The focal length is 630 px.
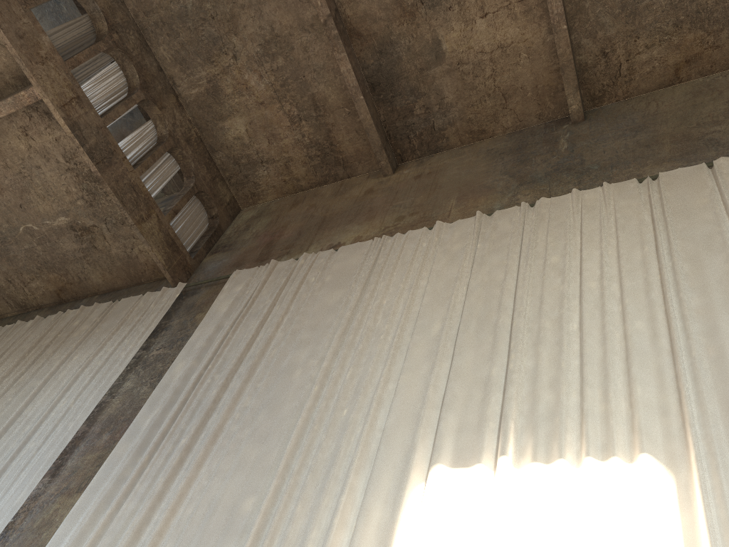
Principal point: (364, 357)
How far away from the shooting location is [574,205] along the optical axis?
746 centimetres

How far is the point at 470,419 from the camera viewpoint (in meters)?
5.50

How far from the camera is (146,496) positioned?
21.5 ft

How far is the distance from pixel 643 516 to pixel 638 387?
120cm

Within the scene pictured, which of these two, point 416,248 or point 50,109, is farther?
point 50,109

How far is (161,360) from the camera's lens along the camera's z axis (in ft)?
29.7

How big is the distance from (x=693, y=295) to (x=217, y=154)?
30.2 feet

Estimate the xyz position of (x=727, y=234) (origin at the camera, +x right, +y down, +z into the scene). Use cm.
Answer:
(347, -118, 599)

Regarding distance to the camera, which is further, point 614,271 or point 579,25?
point 579,25

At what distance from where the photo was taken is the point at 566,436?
16.2 ft

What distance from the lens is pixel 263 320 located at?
8.38m

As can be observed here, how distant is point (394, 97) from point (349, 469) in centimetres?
723

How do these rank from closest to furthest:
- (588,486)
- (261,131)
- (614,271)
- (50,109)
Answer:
(588,486) → (614,271) → (50,109) → (261,131)

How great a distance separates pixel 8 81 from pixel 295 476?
7952 millimetres

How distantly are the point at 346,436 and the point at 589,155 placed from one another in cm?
556

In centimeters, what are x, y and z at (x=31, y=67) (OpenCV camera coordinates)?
(-458, -400, 861)

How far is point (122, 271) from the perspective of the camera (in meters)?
11.6

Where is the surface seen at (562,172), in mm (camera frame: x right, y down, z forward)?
(2714, -2546, 8596)

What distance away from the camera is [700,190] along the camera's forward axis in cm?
676

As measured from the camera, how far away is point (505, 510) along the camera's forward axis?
4624mm

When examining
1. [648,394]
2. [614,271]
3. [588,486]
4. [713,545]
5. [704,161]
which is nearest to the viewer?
[713,545]

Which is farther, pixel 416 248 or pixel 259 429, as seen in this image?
pixel 416 248

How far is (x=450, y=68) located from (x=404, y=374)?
601 cm
